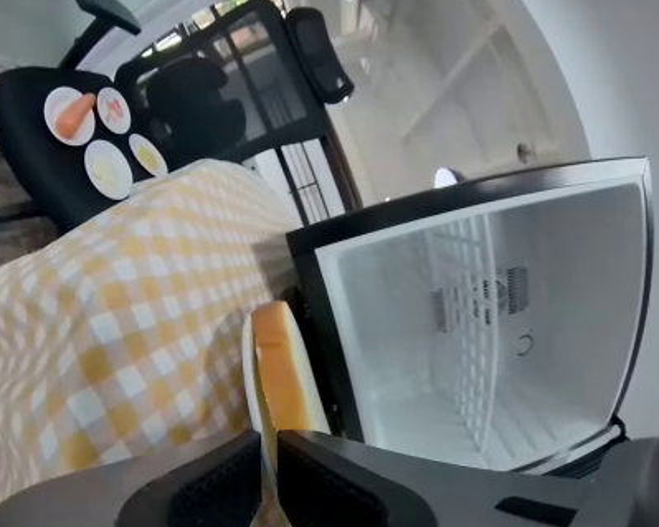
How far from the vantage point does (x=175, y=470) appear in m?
0.048

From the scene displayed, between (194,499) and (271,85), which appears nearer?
(194,499)

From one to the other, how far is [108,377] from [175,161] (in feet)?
2.702

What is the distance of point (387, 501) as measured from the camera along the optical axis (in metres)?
0.048

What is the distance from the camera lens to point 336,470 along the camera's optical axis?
0.205ft

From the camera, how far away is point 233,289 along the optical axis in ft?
0.546

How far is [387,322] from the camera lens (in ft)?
1.475

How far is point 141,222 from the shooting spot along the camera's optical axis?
0.097 m

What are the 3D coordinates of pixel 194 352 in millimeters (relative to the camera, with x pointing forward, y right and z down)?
(99, -62, 41)

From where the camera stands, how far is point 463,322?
36.1 cm

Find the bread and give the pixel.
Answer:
(278,369)

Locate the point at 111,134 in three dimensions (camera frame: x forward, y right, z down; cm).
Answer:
(40.9, -46.1, -32.1)

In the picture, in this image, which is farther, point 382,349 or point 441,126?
point 441,126

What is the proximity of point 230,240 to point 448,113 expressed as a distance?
4.001 metres

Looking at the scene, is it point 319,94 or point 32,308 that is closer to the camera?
point 32,308

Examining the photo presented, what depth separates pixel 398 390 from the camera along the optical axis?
1.553 feet

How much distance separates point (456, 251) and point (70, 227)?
60.0 cm

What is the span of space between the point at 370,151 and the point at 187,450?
441.1cm
